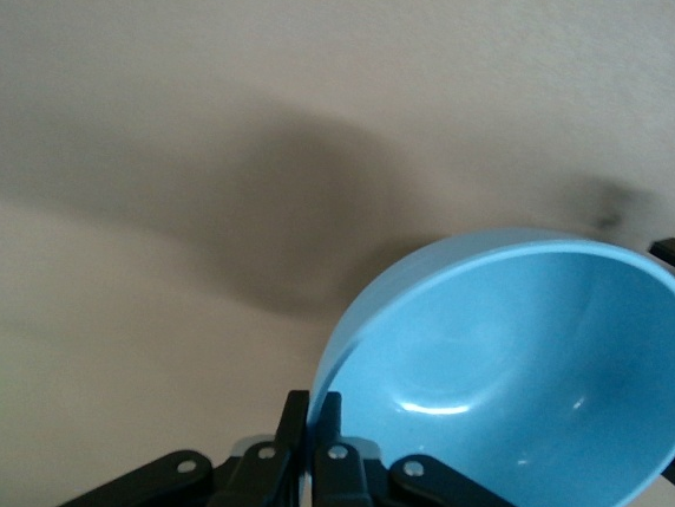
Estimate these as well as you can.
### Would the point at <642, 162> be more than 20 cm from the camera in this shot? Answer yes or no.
yes

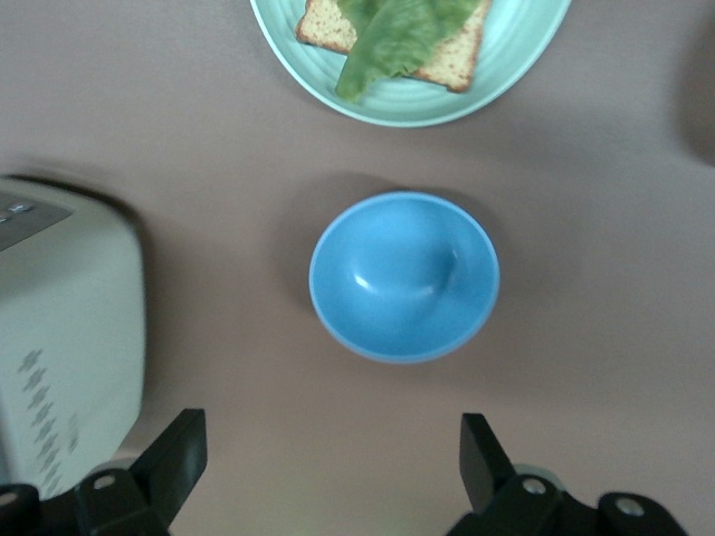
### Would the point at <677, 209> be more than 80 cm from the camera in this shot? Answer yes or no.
no

